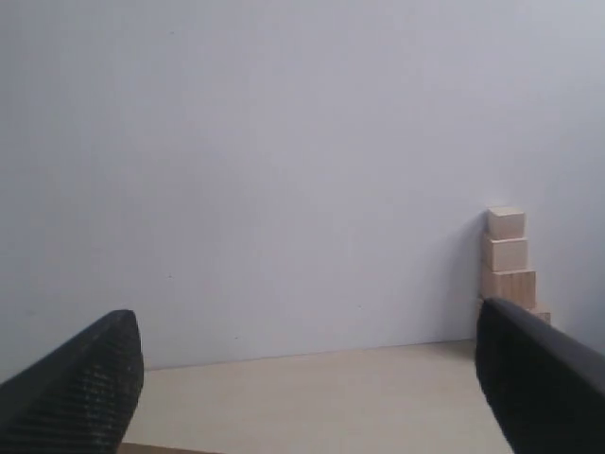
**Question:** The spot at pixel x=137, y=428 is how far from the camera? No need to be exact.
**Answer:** 66 centimetres

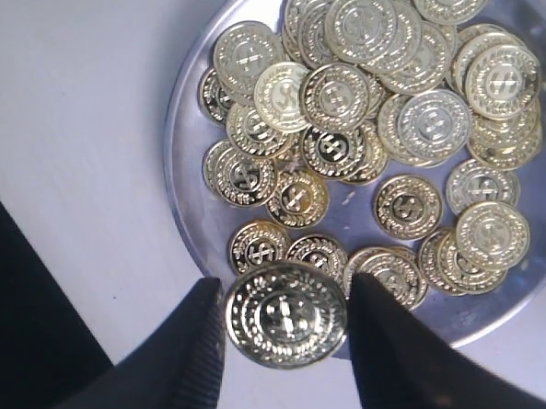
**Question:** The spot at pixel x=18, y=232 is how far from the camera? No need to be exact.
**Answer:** 26 centimetres

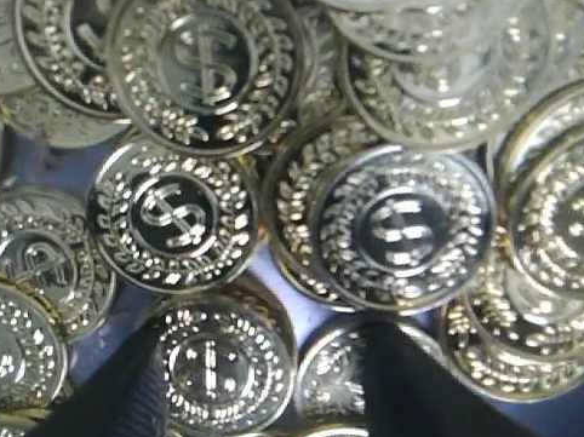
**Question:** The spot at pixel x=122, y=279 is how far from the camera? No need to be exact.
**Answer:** 11 centimetres

